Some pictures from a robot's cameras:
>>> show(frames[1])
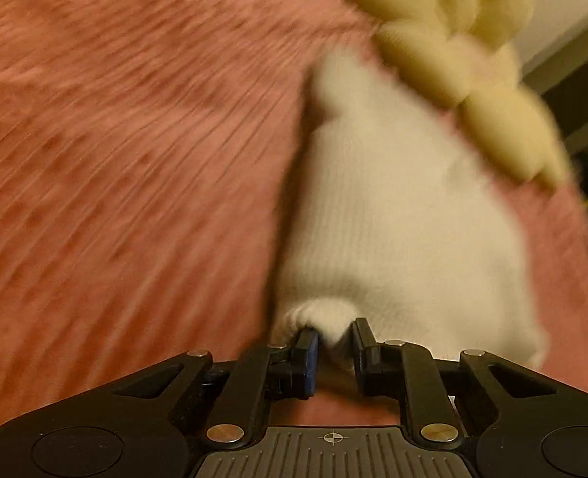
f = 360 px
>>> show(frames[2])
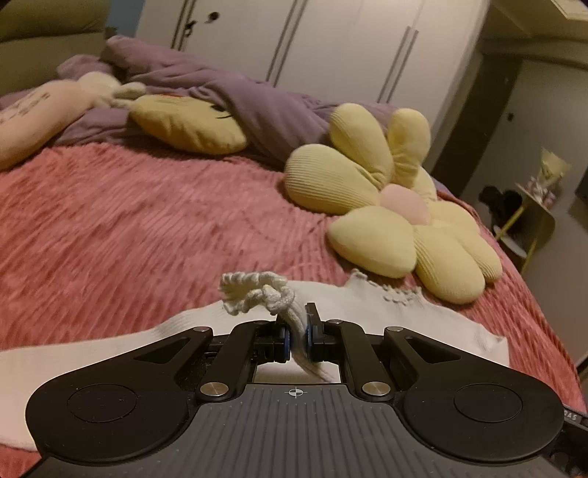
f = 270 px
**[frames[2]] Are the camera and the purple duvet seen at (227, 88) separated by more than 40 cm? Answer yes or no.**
Yes

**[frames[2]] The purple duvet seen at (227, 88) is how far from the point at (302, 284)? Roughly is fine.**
52 cm

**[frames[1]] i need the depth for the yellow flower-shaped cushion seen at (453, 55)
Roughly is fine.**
42 cm

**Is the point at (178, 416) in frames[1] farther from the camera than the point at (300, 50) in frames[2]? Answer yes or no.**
No

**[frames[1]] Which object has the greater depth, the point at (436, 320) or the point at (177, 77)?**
The point at (177, 77)

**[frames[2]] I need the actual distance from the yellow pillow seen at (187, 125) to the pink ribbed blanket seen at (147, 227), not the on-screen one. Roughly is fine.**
27 cm

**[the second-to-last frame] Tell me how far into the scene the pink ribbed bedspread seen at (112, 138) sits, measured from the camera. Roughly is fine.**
18 cm

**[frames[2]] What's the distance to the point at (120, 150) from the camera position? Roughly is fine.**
48 cm

